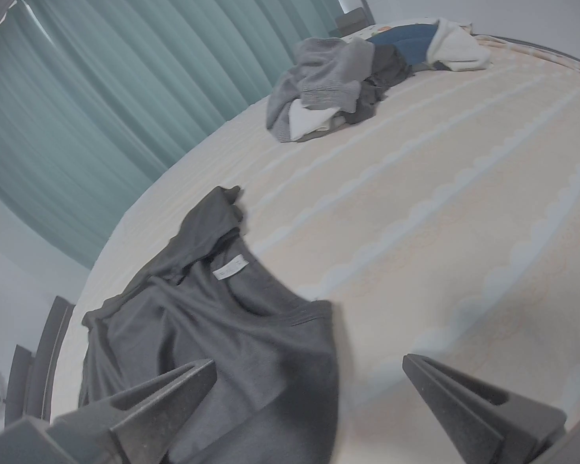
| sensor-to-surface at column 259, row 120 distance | 60.9 centimeters |
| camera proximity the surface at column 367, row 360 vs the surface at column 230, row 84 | the surface at column 367, row 360 |
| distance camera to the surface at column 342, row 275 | 13.8 centimeters |
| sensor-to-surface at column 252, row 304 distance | 16.0 centimeters |
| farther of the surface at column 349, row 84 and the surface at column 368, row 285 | the surface at column 349, row 84 |
